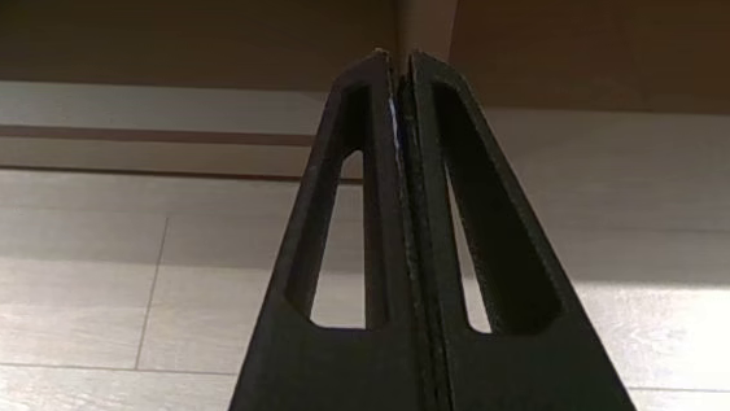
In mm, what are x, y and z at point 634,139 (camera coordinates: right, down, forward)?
(337, -86, 1072)

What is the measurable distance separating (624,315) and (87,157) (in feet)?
2.019

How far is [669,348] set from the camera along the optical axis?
884 millimetres

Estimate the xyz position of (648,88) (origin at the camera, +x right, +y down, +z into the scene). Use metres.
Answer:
(0.378, -0.159, 1.134)

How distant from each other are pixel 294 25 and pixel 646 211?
1.583 feet

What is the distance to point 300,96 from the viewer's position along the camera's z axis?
0.980 meters

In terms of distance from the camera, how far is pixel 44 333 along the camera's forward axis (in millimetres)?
852

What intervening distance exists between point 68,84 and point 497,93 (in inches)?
21.26

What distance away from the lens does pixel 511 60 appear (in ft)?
3.808

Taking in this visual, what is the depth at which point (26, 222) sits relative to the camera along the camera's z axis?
3.075 feet

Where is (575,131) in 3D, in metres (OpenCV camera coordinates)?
(0.265, -0.097, 1.078)

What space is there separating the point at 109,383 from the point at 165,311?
0.302ft

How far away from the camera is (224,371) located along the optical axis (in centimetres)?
83.9

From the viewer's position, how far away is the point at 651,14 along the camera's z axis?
1238 millimetres

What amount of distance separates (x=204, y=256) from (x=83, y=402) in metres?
0.197

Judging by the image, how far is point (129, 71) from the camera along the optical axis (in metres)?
0.995

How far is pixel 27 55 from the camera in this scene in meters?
1.003
